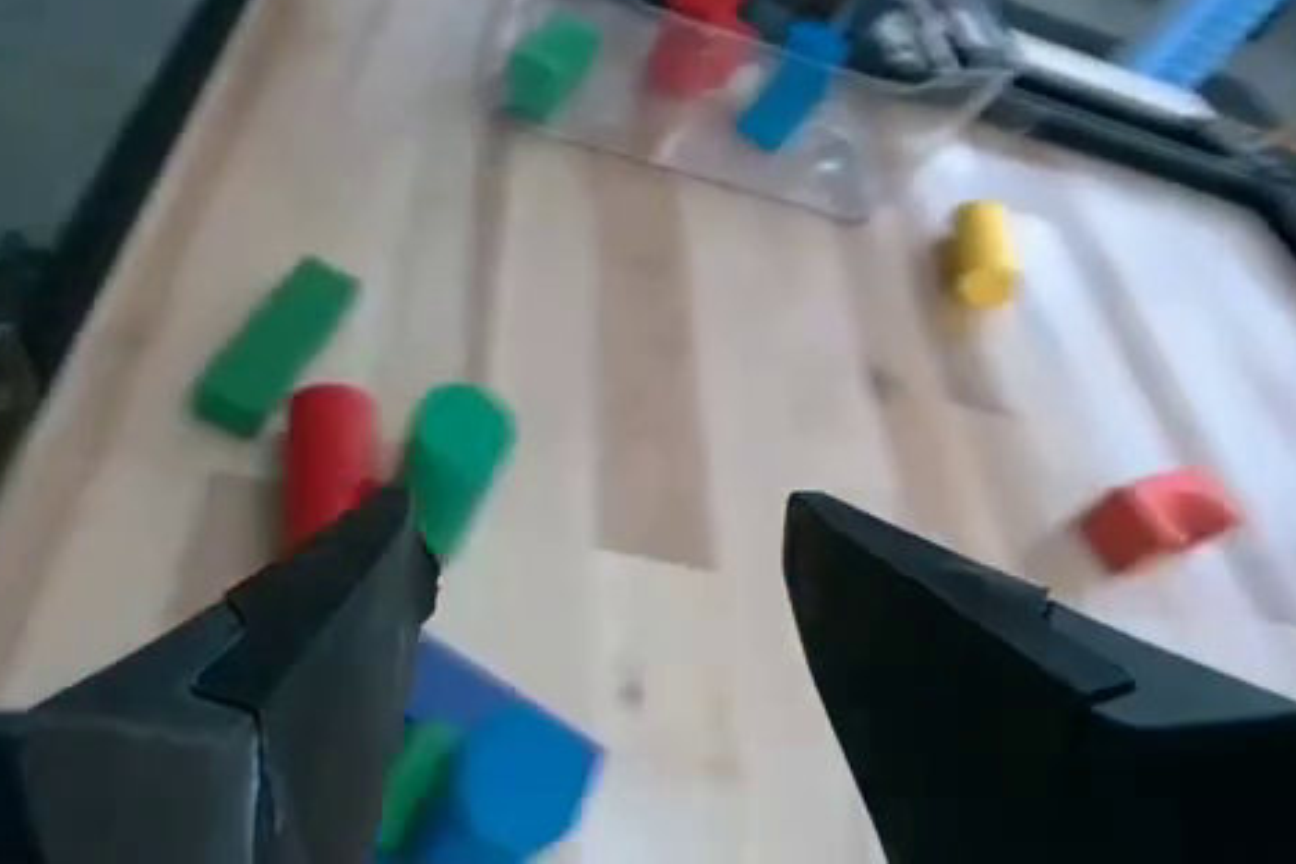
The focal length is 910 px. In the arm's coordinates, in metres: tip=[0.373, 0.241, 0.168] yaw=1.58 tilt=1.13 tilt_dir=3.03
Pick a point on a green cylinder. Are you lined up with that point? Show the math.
Green cylinder: pixel (455, 447)
Spot straight below the gripper: (437, 816)
Offset right in the picture: about -0.004 m
Offset up in the picture: about 0.093 m
Picture right, in the arm's axes = (cos(yaw), sin(yaw)) = (cos(1.58), sin(1.58)) = (-0.009, 1.000)
Picture up, in the arm's axes = (-sin(yaw), cos(yaw)) = (-1.000, -0.009)
Move = offset right * picture right + offset up * picture up = -0.004 * (-0.009, 1.000) + 0.093 * (-1.000, -0.009) = (-0.093, -0.005) m
Goal = tip + move = (0.373, 0.241) + (-0.093, -0.005) = (0.280, 0.236) m
Distance to move = sqrt((-0.093)^2 + (-0.005)^2) = 0.093 m
Lined up (within 0.02 m)? 0.093 >= 0.02, so no
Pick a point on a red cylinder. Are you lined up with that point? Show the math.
Red cylinder: pixel (328, 452)
Spot straight below the gripper: (437, 816)
Offset right in the picture: about -0.038 m
Offset up in the picture: about 0.107 m
Picture right, in the arm's axes = (cos(yaw), sin(yaw)) = (cos(1.58), sin(1.58)) = (-0.009, 1.000)
Picture up, in the arm's axes = (-sin(yaw), cos(yaw)) = (-1.000, -0.009)
Move = offset right * picture right + offset up * picture up = -0.038 * (-0.009, 1.000) + 0.107 * (-1.000, -0.009) = (-0.107, -0.039) m
Goal = tip + move = (0.373, 0.241) + (-0.107, -0.039) = (0.266, 0.202) m
Distance to move = sqrt((-0.107)^2 + (-0.039)^2) = 0.114 m
Lined up (within 0.02 m)? 0.114 >= 0.02, so no
